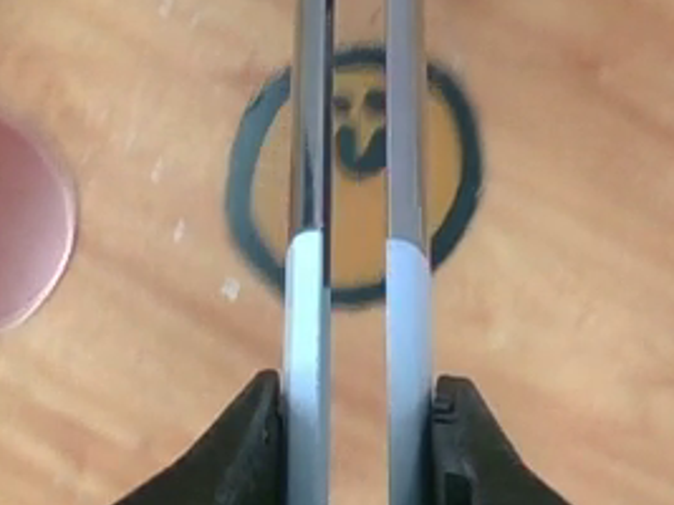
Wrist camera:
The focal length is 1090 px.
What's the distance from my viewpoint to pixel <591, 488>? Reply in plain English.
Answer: The depth is 36.4 centimeters.
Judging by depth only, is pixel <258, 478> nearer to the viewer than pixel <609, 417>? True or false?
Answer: True
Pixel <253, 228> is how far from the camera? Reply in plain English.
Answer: The camera is 37.0 centimeters from pixel <253, 228>.
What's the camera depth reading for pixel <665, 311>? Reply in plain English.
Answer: The depth is 35.5 centimeters.
